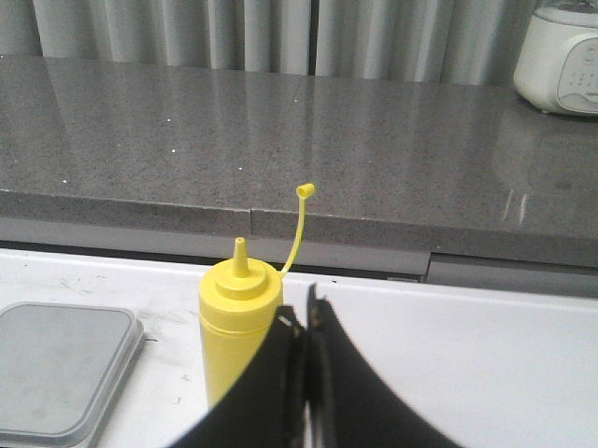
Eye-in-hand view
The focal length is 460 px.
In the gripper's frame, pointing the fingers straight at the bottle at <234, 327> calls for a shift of 47 mm left and 113 mm down.
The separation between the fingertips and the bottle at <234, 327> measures 209 mm.
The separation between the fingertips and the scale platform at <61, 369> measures 380 mm.
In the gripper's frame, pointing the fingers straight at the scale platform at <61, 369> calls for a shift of 214 mm left and 204 mm down.
